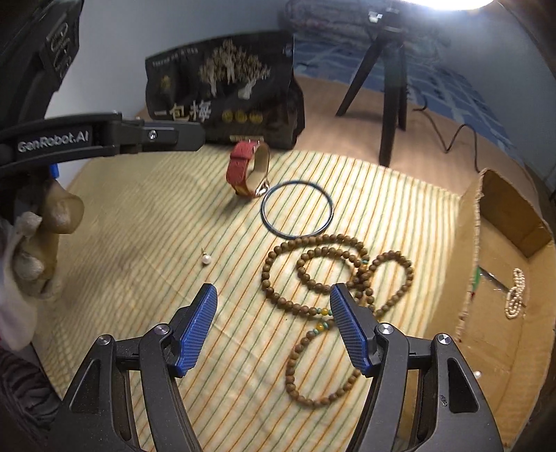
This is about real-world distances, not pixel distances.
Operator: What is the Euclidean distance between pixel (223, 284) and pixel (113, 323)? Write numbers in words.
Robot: one hundred thirty-seven millimetres
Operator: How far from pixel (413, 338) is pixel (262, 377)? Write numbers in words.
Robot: one hundred thirteen millimetres
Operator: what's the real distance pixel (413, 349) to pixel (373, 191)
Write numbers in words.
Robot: one hundred seventy-seven millimetres
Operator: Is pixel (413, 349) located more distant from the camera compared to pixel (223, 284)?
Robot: nope
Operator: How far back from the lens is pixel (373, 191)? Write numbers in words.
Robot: two hundred six millimetres
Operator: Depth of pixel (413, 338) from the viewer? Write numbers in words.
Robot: sixty-eight millimetres
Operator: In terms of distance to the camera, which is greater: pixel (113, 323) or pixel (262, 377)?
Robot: pixel (113, 323)
